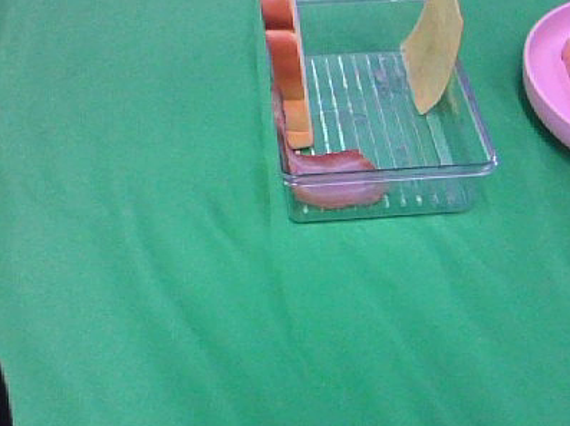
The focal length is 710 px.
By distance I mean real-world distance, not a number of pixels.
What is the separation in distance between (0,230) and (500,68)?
38.9 centimetres

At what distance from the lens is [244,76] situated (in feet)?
1.819

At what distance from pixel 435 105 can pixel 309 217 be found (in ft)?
0.464

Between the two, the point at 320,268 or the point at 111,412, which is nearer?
the point at 111,412

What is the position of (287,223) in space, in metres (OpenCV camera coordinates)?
(0.002, 0.007, 0.459)

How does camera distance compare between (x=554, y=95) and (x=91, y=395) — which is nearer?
(x=91, y=395)

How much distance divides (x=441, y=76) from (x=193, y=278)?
230 mm

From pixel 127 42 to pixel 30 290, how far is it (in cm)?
24.3

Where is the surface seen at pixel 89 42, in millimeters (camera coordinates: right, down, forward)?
(-158, -139, 581)

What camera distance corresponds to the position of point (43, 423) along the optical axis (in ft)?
1.224

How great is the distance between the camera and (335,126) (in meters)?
0.518

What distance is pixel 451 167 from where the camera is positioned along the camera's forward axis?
0.429 metres

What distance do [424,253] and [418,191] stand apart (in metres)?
0.040

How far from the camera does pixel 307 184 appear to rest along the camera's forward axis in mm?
424

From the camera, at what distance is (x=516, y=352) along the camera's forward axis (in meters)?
0.400

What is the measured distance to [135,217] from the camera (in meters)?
0.462

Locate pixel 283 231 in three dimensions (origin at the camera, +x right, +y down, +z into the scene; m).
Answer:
(-0.001, 0.012, 0.455)

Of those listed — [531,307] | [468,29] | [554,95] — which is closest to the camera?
[531,307]

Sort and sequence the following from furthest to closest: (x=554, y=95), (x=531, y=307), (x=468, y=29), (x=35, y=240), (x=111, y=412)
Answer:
(x=468, y=29), (x=554, y=95), (x=35, y=240), (x=531, y=307), (x=111, y=412)

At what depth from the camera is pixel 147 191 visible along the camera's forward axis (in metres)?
0.477

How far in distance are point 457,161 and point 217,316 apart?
0.200 m

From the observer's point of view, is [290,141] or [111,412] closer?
[111,412]

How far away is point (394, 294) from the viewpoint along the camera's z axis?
1.390 feet
